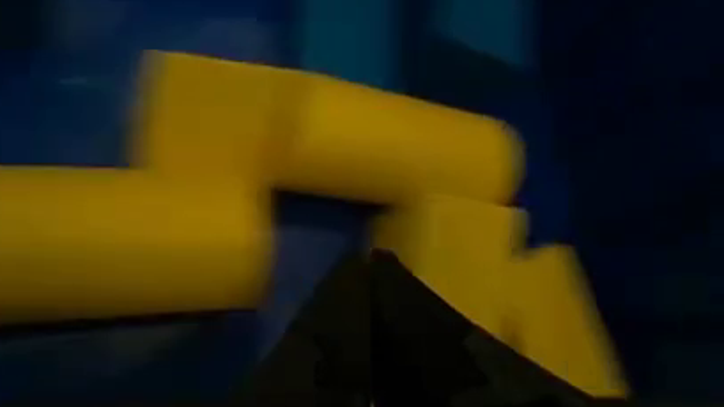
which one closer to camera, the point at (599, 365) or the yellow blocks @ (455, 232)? the yellow blocks @ (455, 232)
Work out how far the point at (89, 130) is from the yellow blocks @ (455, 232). 3.6 in
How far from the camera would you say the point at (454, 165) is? 5.7 in
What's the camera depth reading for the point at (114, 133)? 5.1 in
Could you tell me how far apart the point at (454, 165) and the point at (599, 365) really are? 2.9 in
